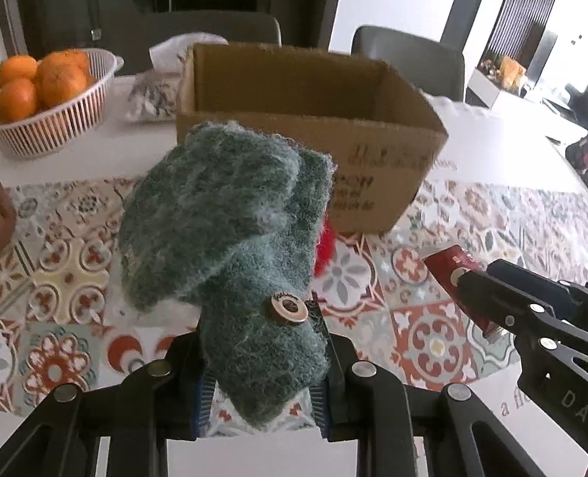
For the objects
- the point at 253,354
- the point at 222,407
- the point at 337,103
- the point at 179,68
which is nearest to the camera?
the point at 253,354

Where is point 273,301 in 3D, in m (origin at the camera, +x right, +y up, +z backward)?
(-0.005, -0.016, -0.081)

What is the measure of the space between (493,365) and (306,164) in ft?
1.075

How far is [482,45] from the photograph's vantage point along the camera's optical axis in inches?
82.34

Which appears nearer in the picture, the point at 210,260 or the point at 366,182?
the point at 210,260

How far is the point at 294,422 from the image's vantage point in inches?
9.28

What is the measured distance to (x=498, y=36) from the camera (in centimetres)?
194.4

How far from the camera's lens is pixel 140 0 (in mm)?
1007

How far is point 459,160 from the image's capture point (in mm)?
514

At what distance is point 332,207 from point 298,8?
149.4 centimetres

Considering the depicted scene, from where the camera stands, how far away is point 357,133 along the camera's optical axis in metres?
0.237

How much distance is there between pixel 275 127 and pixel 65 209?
0.911ft

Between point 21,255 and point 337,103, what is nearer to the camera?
point 21,255

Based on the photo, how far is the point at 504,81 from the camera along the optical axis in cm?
203.3

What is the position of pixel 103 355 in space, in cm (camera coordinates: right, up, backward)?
(-16.6, -10.6, -23.3)

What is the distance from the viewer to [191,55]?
0.271 metres

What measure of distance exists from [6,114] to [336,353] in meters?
0.471

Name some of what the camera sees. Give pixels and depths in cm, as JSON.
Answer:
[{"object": "oranges", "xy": [39, 84], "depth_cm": 29.4}, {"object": "cardboard box", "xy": [306, 136], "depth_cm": 23.4}]
